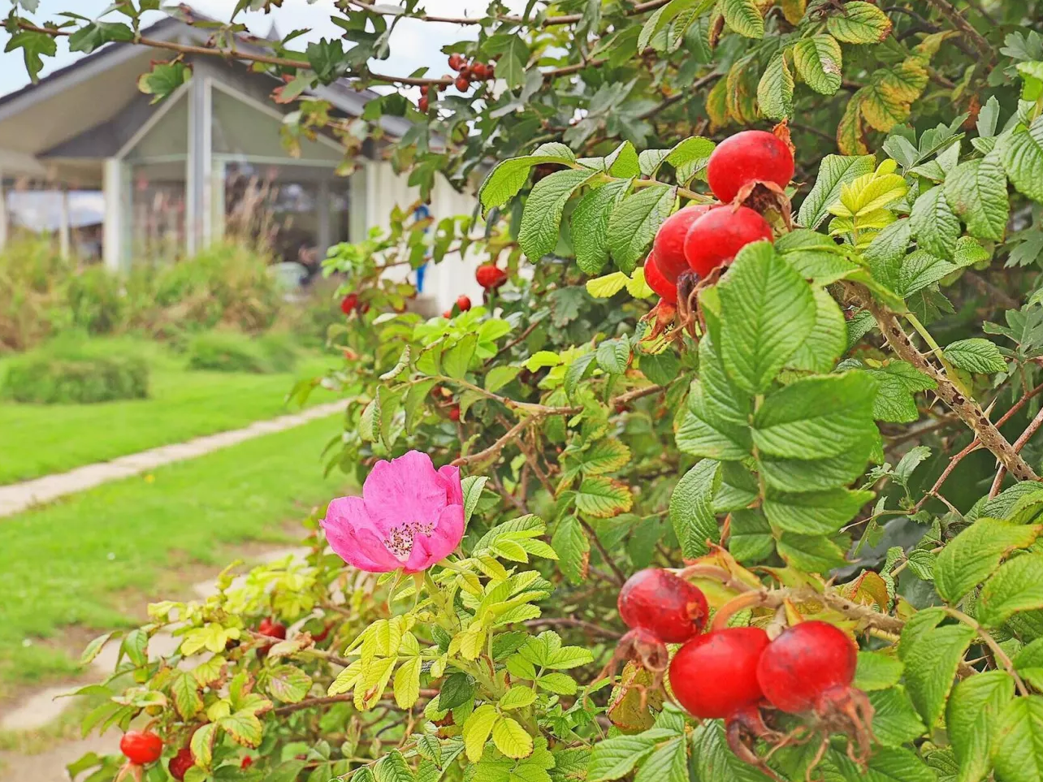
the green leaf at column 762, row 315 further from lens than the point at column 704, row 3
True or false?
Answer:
false
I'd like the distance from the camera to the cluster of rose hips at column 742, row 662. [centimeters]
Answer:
36.8cm.
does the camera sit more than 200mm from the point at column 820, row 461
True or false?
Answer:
true
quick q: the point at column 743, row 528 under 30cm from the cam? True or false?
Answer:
false
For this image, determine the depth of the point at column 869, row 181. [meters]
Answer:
0.401m, roughly.
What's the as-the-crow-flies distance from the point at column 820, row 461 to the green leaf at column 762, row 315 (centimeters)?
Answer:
Around 4.2cm.
